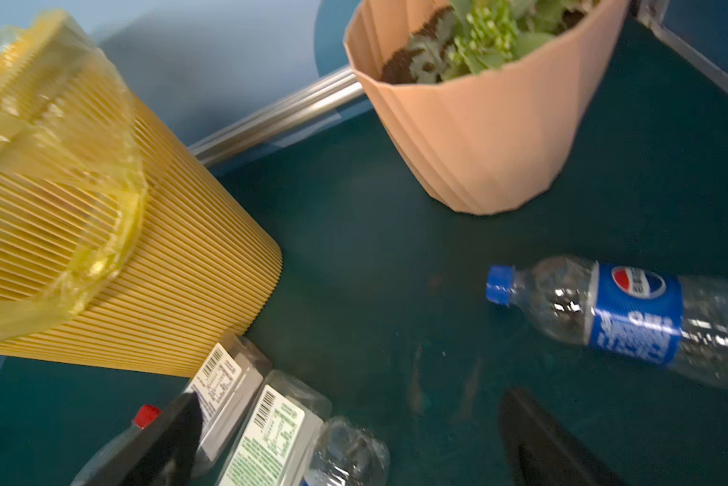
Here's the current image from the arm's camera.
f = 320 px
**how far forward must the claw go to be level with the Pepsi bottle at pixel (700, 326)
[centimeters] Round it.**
Approximately 8 centimeters.

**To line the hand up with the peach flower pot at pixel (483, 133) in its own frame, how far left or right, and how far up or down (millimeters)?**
105 millimeters to the right / 40 millimeters up.

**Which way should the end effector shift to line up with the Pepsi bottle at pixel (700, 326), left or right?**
Right.

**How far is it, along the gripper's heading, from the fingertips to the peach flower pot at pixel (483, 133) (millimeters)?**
Approximately 165 millimeters.

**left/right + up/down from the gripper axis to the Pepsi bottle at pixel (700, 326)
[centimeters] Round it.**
22 centimeters to the right / 5 centimeters down.

